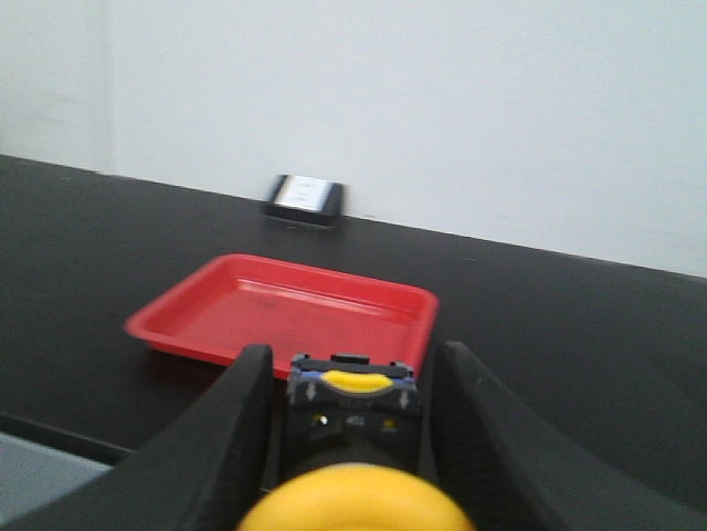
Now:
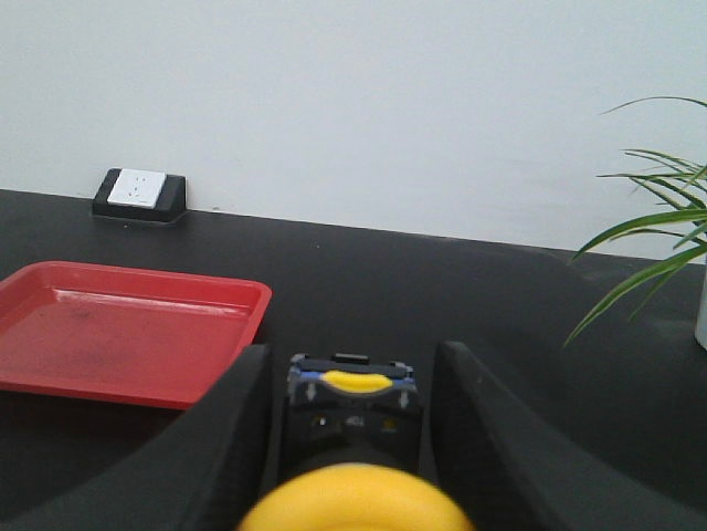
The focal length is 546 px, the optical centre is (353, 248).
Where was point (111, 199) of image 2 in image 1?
[281, 202]
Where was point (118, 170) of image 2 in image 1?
[288, 176]
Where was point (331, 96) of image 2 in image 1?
[494, 112]
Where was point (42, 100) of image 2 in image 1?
[228, 110]
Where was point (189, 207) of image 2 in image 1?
[345, 213]
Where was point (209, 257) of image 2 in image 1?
[368, 261]
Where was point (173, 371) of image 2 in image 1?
hidden
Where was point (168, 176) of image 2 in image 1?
[333, 183]
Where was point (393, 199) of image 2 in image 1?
[549, 217]
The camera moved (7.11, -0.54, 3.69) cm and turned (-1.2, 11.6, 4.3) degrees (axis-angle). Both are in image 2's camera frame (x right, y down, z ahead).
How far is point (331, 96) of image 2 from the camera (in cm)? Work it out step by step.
In image 1: (494, 112)
Lens distortion: small
Corrected for the turn = (494, 112) rotated by (1.2, -11.6, -4.3) degrees = (370, 98)
Disparity in x = 370 − 331 = 39 px
Pixels from centre = 370 − 353 = 17 px
Depth = (focal length × move right − pixels from centre × move ahead) / disparity = (546 × 7.11 − 17 × 3.69) / 39 = (3882.06 − 62.73) / 39 = 3819.33 / 39 = 97.9 cm
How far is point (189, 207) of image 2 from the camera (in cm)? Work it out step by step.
In image 1: (345, 213)
Lens distortion: small
Corrected for the turn = (345, 213) rotated by (1.2, -11.6, -4.3) degrees = (229, 205)
Disparity in x = 229 − 189 = 40 px
Pixels from centre = 229 − 353 = -124 px
Depth = (focal length × move right − pixels from centre × move ahead) / disparity = (546 × 7.11 − (-124) × 3.69) / 40 = (3882.06 − (-457.56)) / 40 = 4339.62 / 40 = 108.5 cm
